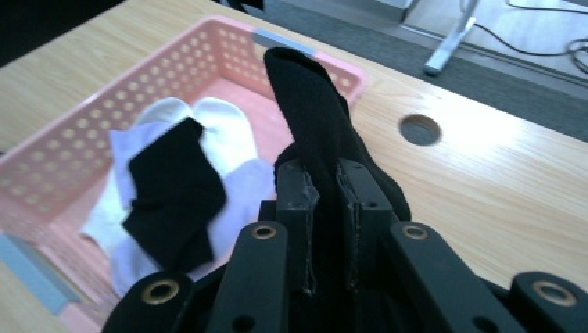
closest to cam between the surface at 144,217 and the dark black fabric sock located at 305,97? Tell me briefly. Going with the dark black fabric sock located at 305,97.
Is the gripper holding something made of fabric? Yes, it is
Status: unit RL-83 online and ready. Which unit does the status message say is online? RL-83
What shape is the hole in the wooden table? Round
depth from camera for the flat black sock located at 172,190
(in millimetres) Tell me briefly. Looks like 282 mm.
Give the depth of the surface at 282,124 relative to the camera. (in millimetres) Tell me briefly. Estimated at 363 mm.
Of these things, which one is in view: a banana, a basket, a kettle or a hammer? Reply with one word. Basket
